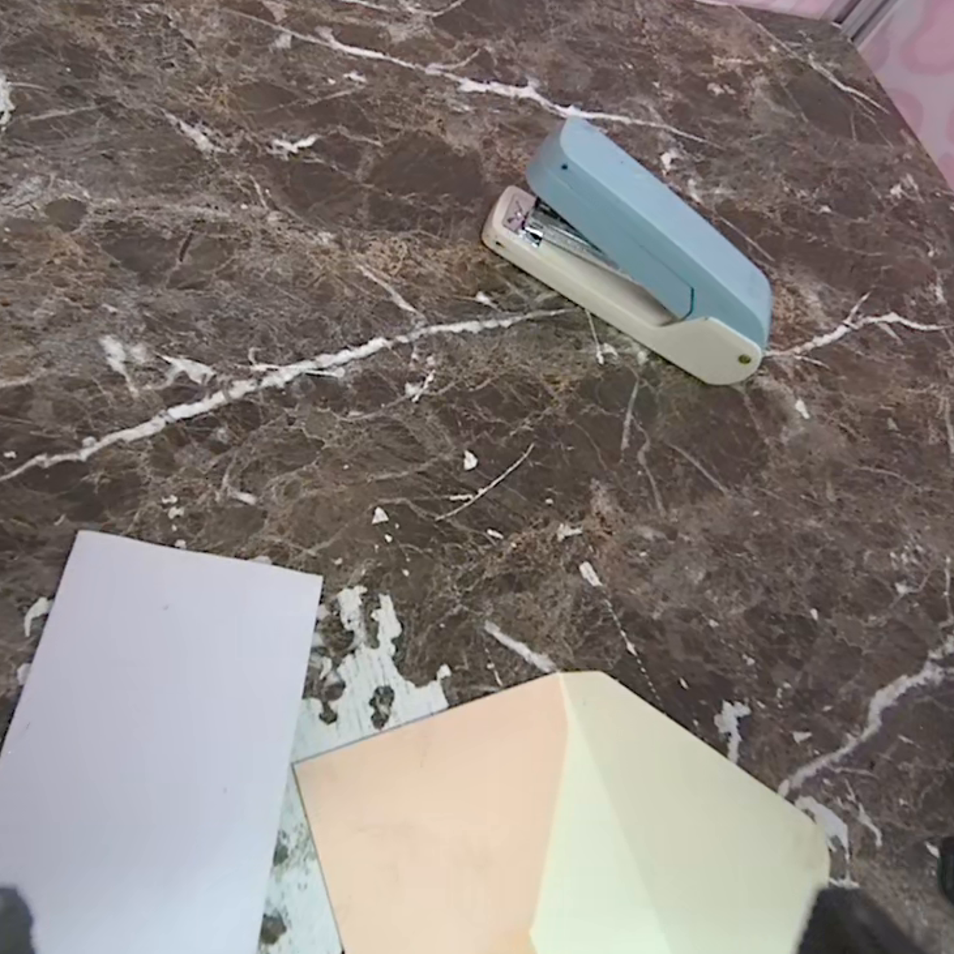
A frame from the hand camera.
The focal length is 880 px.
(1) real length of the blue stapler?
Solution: 14.7 cm
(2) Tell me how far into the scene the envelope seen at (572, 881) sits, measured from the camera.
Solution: 30.7 cm
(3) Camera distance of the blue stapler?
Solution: 42.4 cm
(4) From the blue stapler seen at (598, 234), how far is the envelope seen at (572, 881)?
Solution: 26.7 cm
